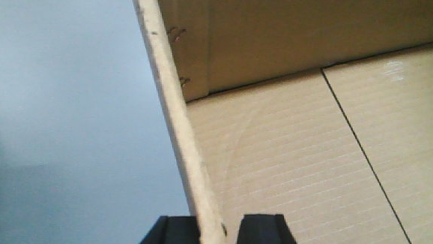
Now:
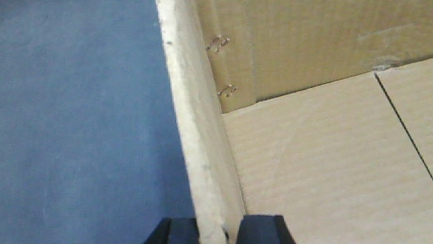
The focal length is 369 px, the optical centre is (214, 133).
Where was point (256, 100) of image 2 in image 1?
[209, 93]
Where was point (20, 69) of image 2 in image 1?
out of view
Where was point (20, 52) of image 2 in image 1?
out of view
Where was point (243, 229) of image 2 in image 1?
on the gripper
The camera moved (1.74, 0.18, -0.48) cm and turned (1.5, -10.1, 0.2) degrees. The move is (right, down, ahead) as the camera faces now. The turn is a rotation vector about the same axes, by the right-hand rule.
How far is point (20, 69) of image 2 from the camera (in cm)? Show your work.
Same point in image 1: out of view, so can't triangulate
Depth by eye ~ 61.5 cm
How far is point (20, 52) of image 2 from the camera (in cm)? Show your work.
Same point in image 1: out of view, so can't triangulate
Depth by eye ~ 63.3 cm
